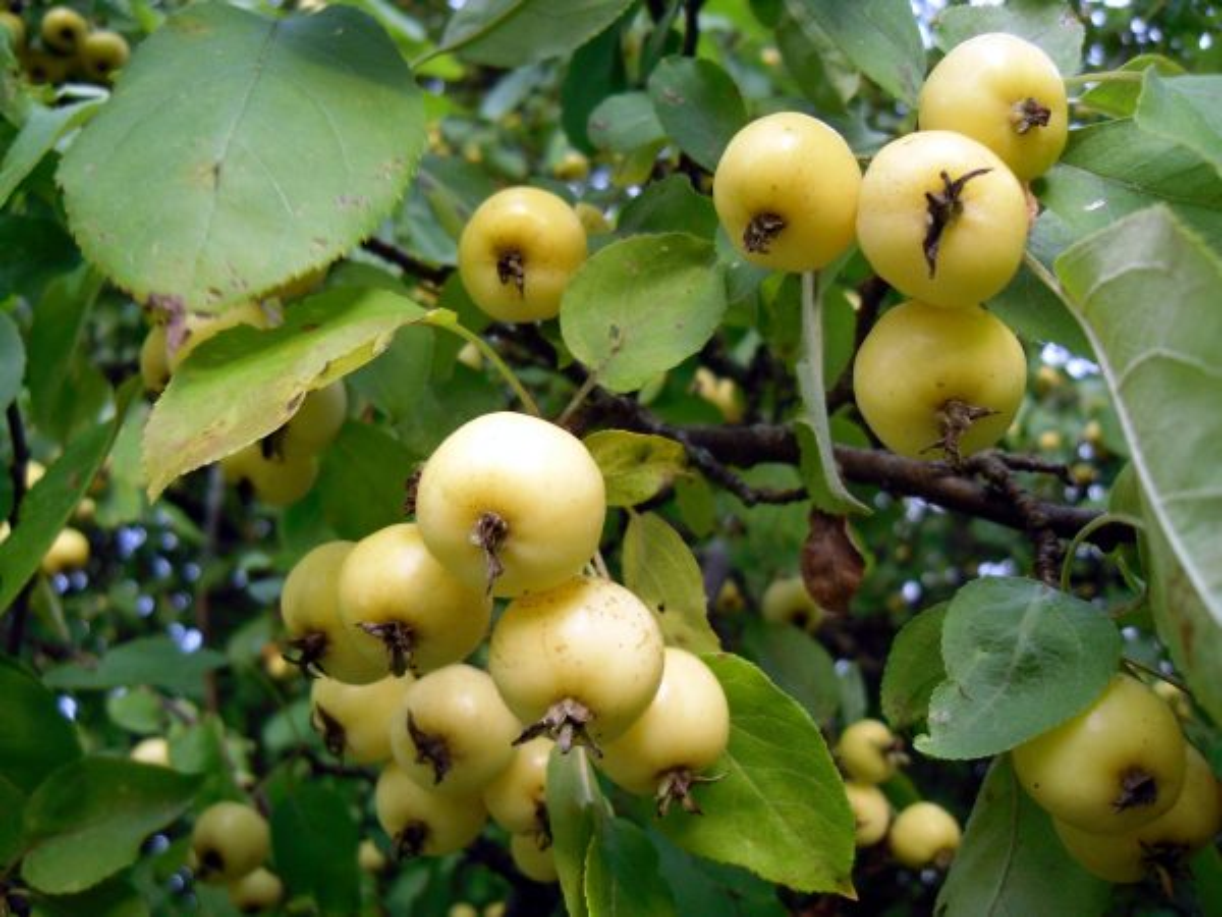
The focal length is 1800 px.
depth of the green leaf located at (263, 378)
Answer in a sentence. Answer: I'd say 25.8 centimeters.
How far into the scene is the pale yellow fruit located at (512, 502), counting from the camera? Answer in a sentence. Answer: That's 24.1 centimeters.
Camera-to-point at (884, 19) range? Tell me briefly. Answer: Estimated at 30.7 centimeters.
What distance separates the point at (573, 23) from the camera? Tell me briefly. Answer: Looks like 33.0 centimeters.
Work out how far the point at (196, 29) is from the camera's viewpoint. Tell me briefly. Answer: Roughly 30.1 centimeters from the viewpoint.
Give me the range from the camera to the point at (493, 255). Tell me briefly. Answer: Somewhere near 31.4 centimeters.
